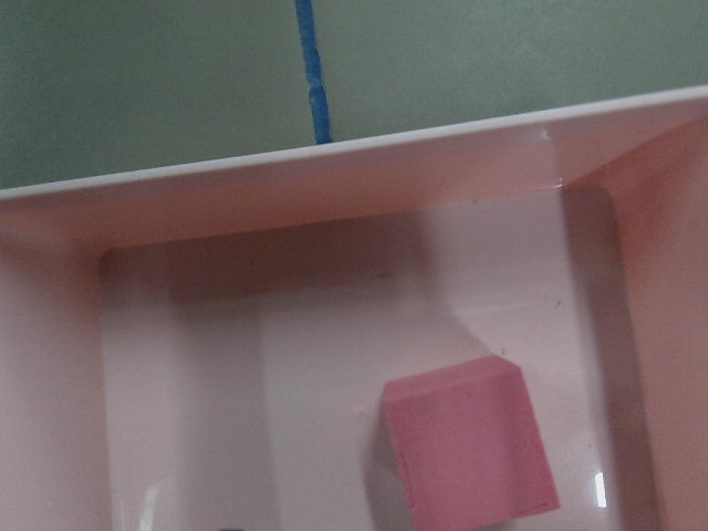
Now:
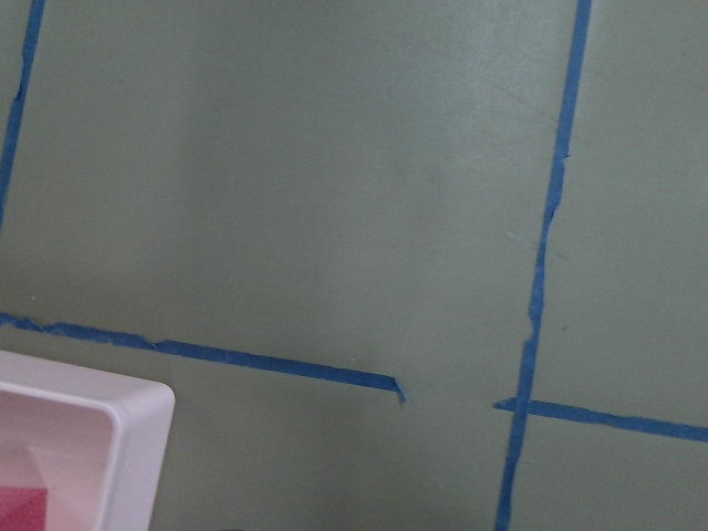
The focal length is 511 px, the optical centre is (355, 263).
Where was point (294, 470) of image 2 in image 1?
out of view
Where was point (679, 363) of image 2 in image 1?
out of view
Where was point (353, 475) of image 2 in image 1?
out of view
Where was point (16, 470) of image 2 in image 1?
[442, 348]
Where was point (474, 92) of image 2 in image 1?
out of view
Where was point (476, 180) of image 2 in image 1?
out of view
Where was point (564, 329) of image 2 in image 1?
out of view
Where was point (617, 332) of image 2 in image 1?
out of view
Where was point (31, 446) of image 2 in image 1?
[451, 313]
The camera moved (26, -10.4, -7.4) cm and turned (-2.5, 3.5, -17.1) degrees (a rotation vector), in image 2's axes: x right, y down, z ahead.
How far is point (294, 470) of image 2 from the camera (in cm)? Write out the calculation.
Same point in image 1: out of view, so can't triangulate
Estimated depth ≈ 36.0 cm
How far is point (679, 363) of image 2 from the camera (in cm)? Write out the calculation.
Same point in image 1: out of view, so can't triangulate
Estimated depth ≈ 35.8 cm
